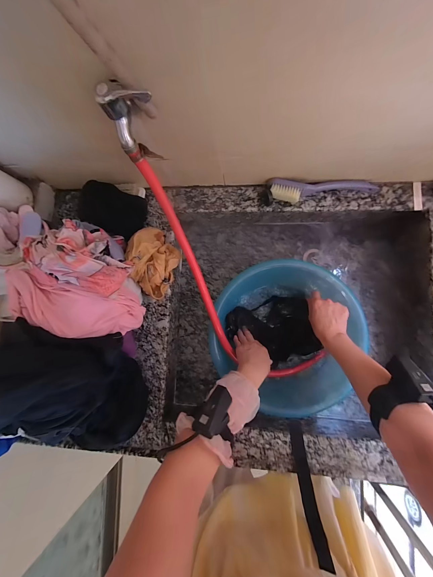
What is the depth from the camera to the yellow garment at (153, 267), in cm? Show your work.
Opposite edges: (132, 236), (171, 283)
Physical size across the line of sight ≈ 12.9 cm
Apparent size = √((171 − 132)² + (283 − 236)²) = 61 px
Focal length ≈ 240 px
Distance = focal length × physical size / apparent size = 240 × 12.9 / 61 = 50.8 cm
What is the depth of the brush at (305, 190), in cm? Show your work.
Opposite edges: (265, 188), (378, 191)
Physical size across the line of sight ≈ 23.8 cm
Apparent size = √((378 − 265)² + (191 − 188)²) = 113 px
Distance = focal length × physical size / apparent size = 240 × 23.8 / 113 = 50.5 cm
